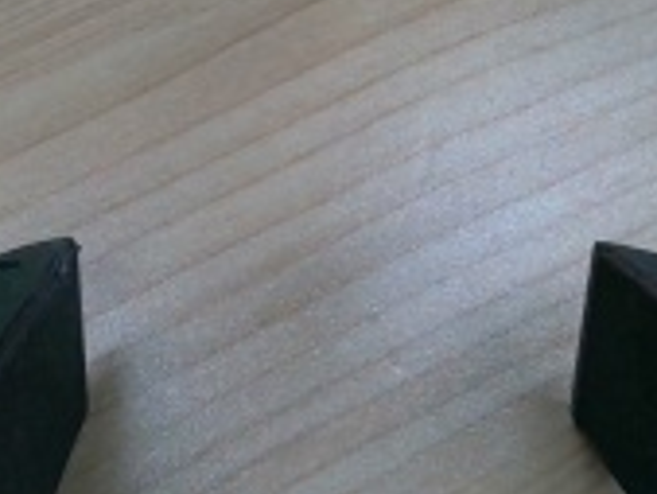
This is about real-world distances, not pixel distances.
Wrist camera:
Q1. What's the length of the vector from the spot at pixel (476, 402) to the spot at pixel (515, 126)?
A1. 4.6 cm

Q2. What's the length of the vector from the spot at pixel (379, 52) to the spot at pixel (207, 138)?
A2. 3.2 cm

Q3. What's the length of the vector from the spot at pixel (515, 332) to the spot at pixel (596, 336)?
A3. 2.4 cm

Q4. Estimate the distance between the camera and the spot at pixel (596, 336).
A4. 9.1 cm

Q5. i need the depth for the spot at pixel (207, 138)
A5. 12.6 cm

